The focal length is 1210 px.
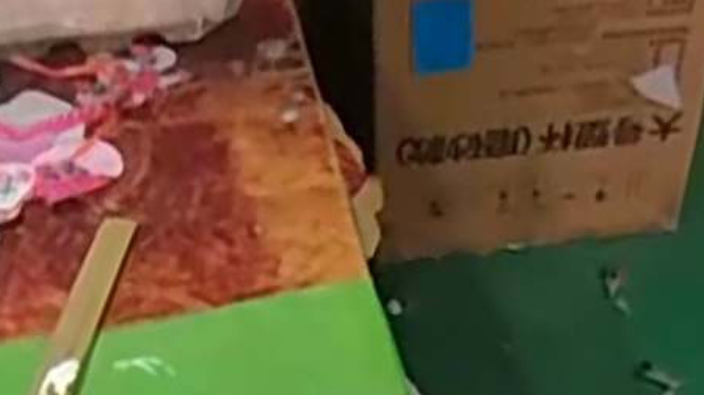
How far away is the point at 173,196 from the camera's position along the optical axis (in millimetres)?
548

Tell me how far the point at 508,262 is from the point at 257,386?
1.036 meters

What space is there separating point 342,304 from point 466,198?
0.963m

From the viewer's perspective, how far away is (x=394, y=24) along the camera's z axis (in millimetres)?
1267

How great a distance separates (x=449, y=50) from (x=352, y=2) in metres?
0.129

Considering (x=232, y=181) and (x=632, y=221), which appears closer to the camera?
(x=232, y=181)

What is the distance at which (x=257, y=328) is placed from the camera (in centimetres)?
48.4

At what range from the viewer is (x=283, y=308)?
1.619 feet

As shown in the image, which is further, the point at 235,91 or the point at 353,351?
the point at 235,91

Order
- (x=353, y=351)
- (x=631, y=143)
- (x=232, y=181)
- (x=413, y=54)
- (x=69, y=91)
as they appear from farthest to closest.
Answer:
(x=631, y=143), (x=413, y=54), (x=69, y=91), (x=232, y=181), (x=353, y=351)

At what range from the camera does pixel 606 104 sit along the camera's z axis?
1.380 m

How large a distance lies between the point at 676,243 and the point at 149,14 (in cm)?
115.6

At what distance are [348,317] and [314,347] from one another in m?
0.021

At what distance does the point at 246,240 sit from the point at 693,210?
49.23 inches

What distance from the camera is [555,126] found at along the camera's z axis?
139.3 cm

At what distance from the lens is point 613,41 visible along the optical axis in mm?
1311

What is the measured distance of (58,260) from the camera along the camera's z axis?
519mm

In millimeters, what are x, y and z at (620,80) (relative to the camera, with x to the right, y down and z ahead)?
(307, -134, 1361)

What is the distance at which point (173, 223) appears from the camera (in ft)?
1.758

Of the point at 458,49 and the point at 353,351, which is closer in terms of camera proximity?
the point at 353,351

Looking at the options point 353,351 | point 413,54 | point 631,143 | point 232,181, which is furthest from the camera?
point 631,143

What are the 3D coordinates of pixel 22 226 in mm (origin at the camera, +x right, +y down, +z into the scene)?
(-142, 12, 537)

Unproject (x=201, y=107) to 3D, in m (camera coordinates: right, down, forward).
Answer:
(-0.073, -0.044, 0.592)
